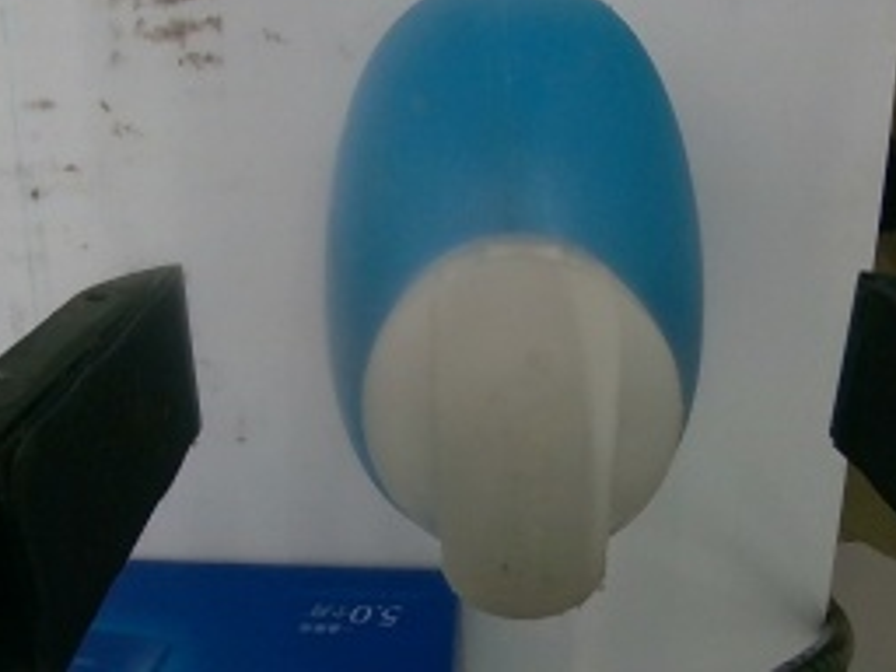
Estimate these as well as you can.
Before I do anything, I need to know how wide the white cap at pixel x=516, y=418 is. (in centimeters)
3.1

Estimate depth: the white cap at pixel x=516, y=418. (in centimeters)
6.9

